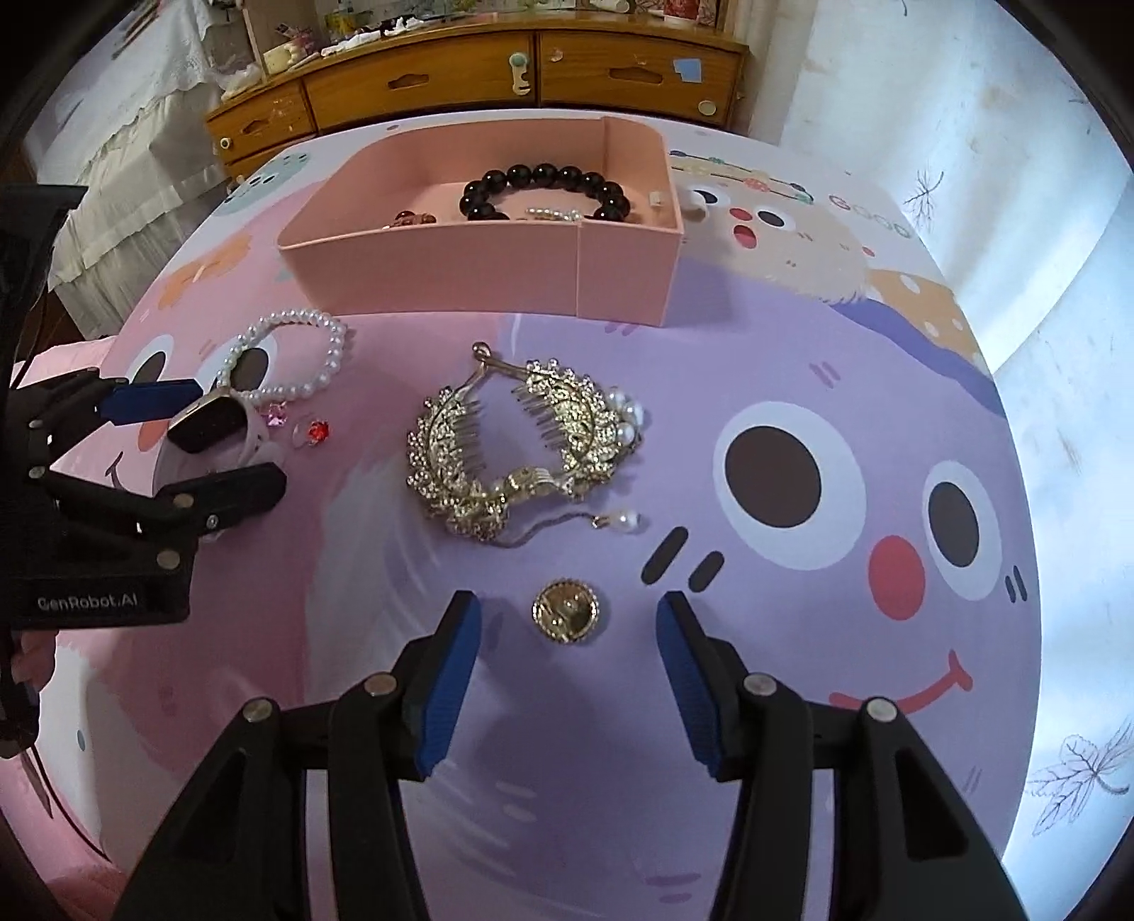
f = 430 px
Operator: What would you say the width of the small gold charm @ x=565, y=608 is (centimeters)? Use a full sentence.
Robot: In reality, the small gold charm @ x=565, y=608 is 1.9cm wide.
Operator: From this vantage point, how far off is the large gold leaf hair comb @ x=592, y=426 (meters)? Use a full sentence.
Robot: The large gold leaf hair comb @ x=592, y=426 sits 0.145m from the camera.
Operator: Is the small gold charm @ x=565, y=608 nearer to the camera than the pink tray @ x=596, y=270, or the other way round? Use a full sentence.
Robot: In the depth comparison of the pink tray @ x=596, y=270 and the small gold charm @ x=565, y=608, the closer one is the small gold charm.
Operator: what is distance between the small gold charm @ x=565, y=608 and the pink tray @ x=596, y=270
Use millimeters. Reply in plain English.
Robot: Straight-line distance, the small gold charm @ x=565, y=608 to the pink tray @ x=596, y=270: 120mm.
